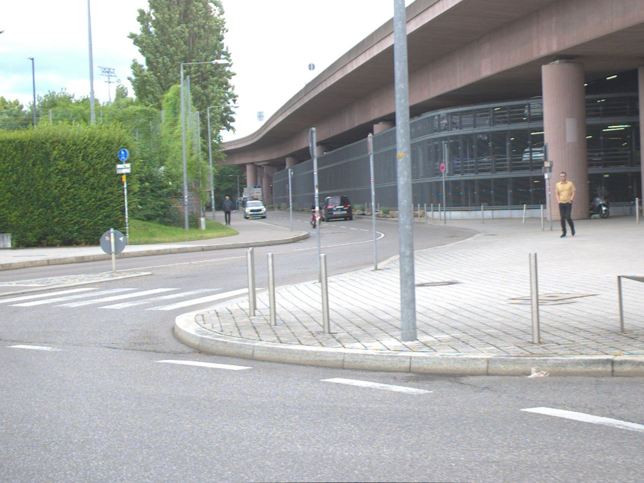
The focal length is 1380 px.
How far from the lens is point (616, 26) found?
187 feet

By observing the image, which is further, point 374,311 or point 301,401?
point 374,311

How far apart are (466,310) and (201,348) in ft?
12.1

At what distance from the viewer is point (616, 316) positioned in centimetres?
1641

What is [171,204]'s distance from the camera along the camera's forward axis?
216 ft

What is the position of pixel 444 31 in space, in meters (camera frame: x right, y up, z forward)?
(6.69, 11.35, 74.76)

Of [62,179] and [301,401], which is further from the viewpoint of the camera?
[62,179]

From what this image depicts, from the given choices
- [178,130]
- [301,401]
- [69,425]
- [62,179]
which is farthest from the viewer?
[178,130]

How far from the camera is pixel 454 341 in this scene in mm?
14603

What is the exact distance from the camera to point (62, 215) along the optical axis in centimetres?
4587

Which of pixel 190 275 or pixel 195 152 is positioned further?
pixel 195 152

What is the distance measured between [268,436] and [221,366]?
5114 mm

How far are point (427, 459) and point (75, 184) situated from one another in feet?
127

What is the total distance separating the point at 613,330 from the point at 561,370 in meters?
2.61

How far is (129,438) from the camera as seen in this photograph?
32.3 feet

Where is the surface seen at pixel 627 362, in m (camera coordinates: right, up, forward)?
(2.74, -1.08, 12.31)

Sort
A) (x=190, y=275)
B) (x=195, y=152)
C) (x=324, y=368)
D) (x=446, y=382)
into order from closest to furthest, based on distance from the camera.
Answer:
(x=446, y=382), (x=324, y=368), (x=190, y=275), (x=195, y=152)

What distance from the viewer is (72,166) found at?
45763mm

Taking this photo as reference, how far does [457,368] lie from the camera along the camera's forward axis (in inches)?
518

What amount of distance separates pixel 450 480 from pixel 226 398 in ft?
14.7

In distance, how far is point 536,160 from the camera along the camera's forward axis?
76124mm

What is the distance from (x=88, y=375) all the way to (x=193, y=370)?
3.66ft

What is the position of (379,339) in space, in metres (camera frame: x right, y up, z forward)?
(0.63, -1.07, 15.17)
